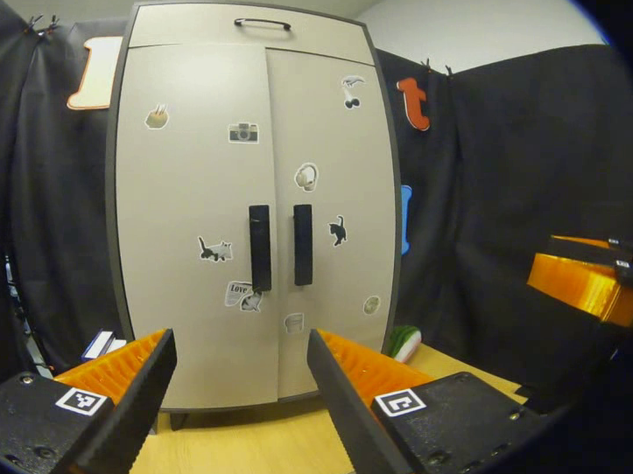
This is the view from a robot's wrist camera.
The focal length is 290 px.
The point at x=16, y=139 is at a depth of 36.8 centimetres.
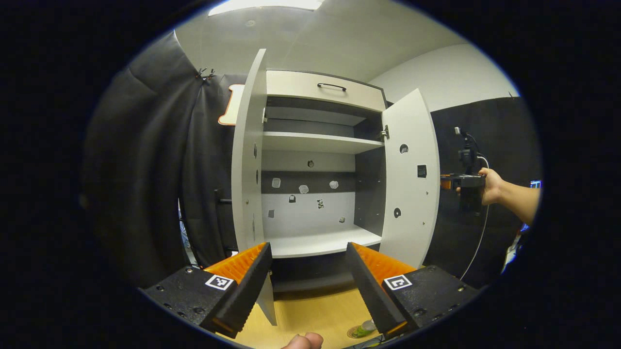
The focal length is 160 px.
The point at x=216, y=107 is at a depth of 66.4 centimetres.
